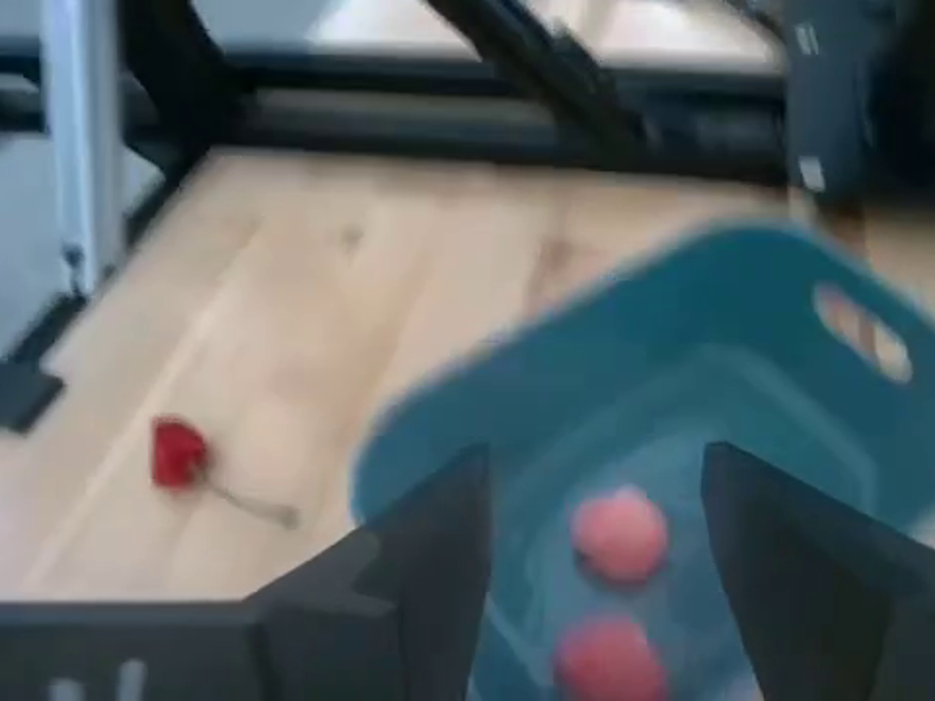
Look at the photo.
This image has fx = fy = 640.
What horizontal-and-vertical displacement aligns the gripper with the pink ball at (x=620, y=536)? Report lengths in centimetres.

1.1 centimeters right, then 6.2 centimeters down

How far is the pink ball at (x=620, y=536) in front of your fingers, counting only the direction they point? Report lengths in centimetres.

6.3 centimeters

